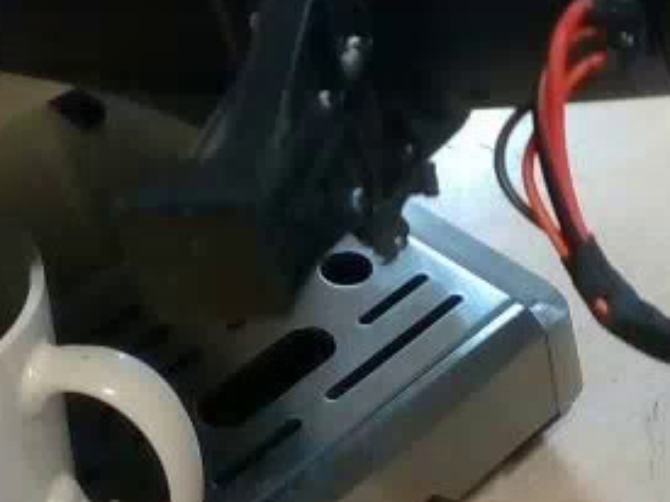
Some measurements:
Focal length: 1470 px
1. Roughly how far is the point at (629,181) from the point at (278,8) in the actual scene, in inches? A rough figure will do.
about 19 inches
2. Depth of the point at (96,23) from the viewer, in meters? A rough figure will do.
about 0.25 meters
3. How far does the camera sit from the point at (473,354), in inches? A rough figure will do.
about 19 inches
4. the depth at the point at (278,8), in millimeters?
about 197 millimeters
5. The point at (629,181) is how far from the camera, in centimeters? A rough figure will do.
about 65 centimeters
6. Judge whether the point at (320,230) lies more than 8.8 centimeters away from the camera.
yes
